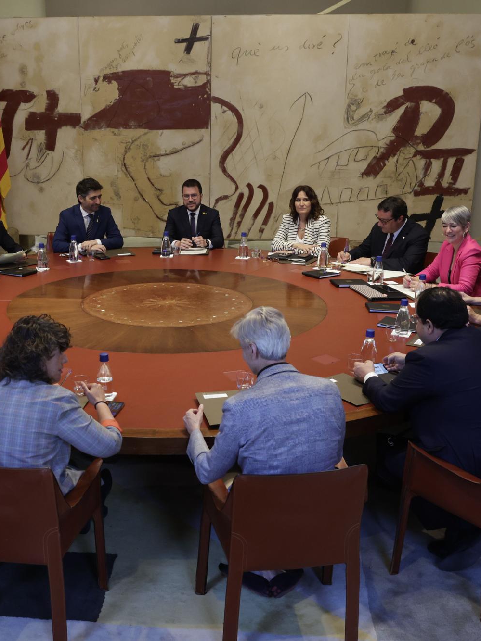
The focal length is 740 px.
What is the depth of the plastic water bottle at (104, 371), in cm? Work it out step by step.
Edges: (107, 353), (107, 396)
True size ≈ 19.2 cm
Size in the image = 396 - 353 = 43 px
Distance from the camera = focal length × true size / size in the image = 740 × 19.2 / 43 = 330.4 cm
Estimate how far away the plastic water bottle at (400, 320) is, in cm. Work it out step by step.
Edges: (407, 298), (394, 340)
True size ≈ 22.6 cm
Size in the image = √((407 - 394)² + (340 - 298)²) = 44 px
Distance from the camera = focal length × true size / size in the image = 740 × 22.6 / 44 = 380.1 cm
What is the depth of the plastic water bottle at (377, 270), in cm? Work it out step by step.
Edges: (376, 256), (376, 284)
True size ≈ 19.1 cm
Size in the image = 284 - 256 = 28 px
Distance from the camera = focal length × true size / size in the image = 740 × 19.1 / 28 = 504.8 cm
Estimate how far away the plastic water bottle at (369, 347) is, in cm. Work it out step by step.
Edges: (369, 328), (368, 361)
True size ≈ 15.7 cm
Size in the image = √((369 - 368)² + (361 - 328)²) = 33 px
Distance from the camera = focal length × true size / size in the image = 740 × 15.7 / 33 = 352.1 cm
